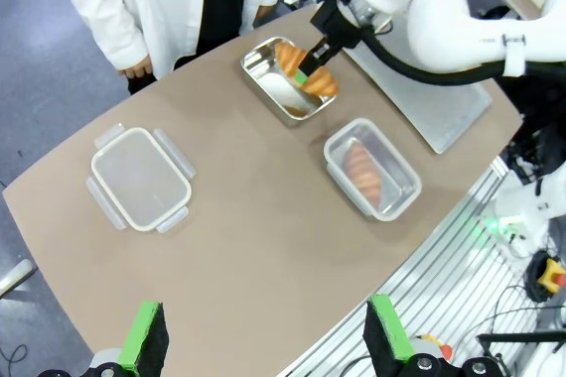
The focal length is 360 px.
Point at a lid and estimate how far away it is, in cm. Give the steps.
Position in the image: (134, 172)
Endpoints: (111, 200), (169, 156)
Size in the image = sqrt((169 - 111)^2 + (200 - 156)^2) = 73 px
Real size: about 13.1 cm
Distance from the camera = focal length * real size / size in the image = 360 * 13.1 / 73 = 64.6 cm
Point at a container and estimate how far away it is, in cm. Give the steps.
Position in the image: (366, 165)
Endpoints: (336, 132), (404, 209)
Size in the image = sqrt((404 - 336)^2 + (209 - 132)^2) = 103 px
Real size: about 19.5 cm
Distance from the camera = focal length * real size / size in the image = 360 * 19.5 / 103 = 68.2 cm
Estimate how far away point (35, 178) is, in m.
0.575
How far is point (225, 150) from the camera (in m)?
0.670
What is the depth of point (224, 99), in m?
0.694
